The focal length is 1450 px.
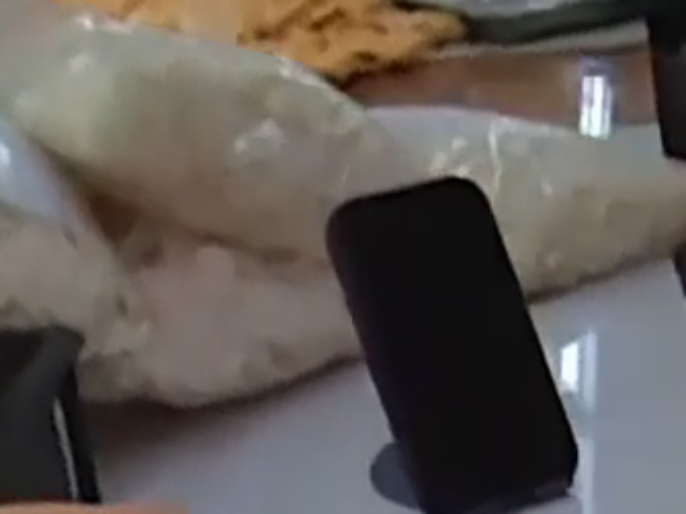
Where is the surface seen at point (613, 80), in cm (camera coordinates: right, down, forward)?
(34.0, -22.2, 181.2)

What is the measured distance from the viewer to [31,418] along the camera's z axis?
0.648 meters

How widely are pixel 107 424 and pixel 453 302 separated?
7.75 inches

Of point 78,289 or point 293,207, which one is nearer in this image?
point 78,289

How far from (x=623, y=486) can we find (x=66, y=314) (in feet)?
1.183

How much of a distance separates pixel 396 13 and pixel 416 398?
4.336 ft

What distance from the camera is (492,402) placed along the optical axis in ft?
2.157

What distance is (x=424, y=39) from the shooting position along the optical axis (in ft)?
6.074

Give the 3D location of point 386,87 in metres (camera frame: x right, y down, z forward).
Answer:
(0.054, -0.201, 1.747)

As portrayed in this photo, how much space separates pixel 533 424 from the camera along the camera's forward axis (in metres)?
0.655

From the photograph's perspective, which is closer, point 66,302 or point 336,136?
point 66,302

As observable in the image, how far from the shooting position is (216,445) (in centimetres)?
75.9

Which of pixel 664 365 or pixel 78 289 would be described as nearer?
pixel 78 289

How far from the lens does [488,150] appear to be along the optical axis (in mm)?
992

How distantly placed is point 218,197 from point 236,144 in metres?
0.033

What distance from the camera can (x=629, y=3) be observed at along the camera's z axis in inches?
75.18

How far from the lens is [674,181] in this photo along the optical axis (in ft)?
3.119

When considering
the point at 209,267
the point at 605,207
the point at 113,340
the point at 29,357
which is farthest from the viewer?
the point at 605,207

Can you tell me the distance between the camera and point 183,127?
2.419ft

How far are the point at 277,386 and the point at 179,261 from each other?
89 millimetres

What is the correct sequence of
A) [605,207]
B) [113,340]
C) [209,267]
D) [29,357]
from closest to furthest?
[29,357], [113,340], [209,267], [605,207]

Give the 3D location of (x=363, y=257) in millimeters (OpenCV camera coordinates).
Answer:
(10, 0, 665)

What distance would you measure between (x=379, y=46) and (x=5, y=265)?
1.164m
